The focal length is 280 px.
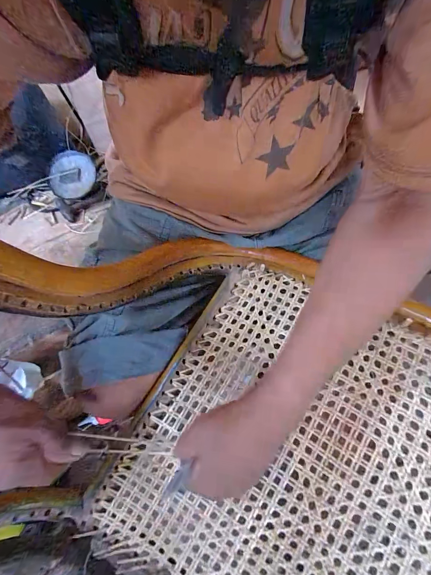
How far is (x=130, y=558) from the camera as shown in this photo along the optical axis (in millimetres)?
287

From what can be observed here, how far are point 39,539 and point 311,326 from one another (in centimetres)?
33.3

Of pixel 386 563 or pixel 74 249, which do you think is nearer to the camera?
pixel 386 563

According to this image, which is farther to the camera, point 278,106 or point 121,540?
point 121,540

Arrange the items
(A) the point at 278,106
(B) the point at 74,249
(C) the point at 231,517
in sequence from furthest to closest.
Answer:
1. (B) the point at 74,249
2. (C) the point at 231,517
3. (A) the point at 278,106

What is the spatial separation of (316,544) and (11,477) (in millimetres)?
273

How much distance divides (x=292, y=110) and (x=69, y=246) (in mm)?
414

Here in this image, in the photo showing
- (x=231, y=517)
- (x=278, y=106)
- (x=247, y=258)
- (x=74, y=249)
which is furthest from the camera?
(x=74, y=249)

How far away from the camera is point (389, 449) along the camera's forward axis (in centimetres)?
27.4

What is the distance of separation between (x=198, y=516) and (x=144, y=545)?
6.6 centimetres

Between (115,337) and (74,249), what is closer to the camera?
(115,337)

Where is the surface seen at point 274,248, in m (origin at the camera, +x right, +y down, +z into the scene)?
(0.077, -0.051, 0.364)

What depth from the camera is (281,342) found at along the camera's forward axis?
12.84 inches

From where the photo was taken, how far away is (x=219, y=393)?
31.5cm

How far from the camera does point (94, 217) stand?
1.692ft

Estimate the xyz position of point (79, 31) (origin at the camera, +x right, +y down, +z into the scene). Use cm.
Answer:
(-9.9, -18.6, 20.0)

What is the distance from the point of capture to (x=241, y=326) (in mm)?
337

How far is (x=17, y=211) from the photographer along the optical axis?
53.2 centimetres

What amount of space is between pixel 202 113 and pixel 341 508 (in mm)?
393

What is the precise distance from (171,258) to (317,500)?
11.65 inches

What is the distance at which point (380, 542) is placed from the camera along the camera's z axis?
0.825 ft

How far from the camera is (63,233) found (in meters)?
0.500

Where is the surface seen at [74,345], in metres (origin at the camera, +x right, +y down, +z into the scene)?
(-0.161, 0.066, 0.315)
